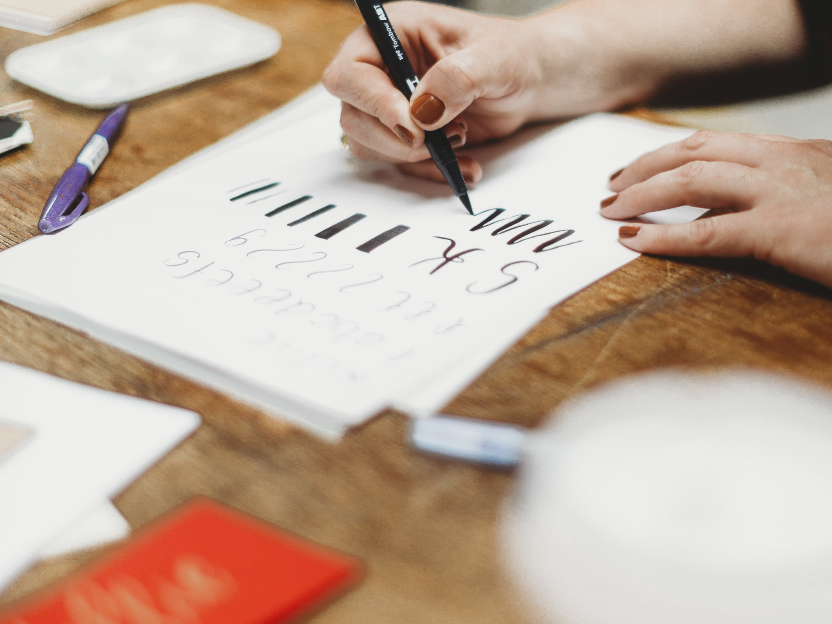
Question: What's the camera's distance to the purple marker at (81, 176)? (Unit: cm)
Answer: 65.0

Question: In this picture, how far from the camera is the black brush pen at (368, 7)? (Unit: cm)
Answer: 65.0

